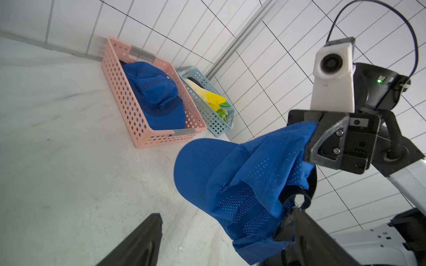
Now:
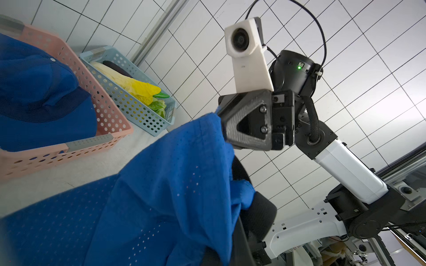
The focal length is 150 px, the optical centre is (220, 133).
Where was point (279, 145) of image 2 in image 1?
moved
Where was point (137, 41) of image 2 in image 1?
[212, 62]
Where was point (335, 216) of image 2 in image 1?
[403, 244]
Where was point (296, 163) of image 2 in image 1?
[358, 187]
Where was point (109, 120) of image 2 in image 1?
[191, 120]
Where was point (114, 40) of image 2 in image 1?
[197, 62]
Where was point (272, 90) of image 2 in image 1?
moved
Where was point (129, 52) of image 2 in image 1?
[204, 70]
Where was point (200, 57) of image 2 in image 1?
[261, 73]
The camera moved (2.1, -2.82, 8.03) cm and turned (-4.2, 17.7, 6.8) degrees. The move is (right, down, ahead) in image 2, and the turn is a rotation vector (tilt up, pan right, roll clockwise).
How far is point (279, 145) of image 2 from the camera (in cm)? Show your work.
Match in image 1: it moved, so can't triangulate
Depth by eye ≈ 16.3 cm
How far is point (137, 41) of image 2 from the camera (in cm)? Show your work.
Match in image 1: (212, 62)
Lens distortion: small, but non-square pixels can throw off triangulation
Depth by eye ≈ 60.8 cm
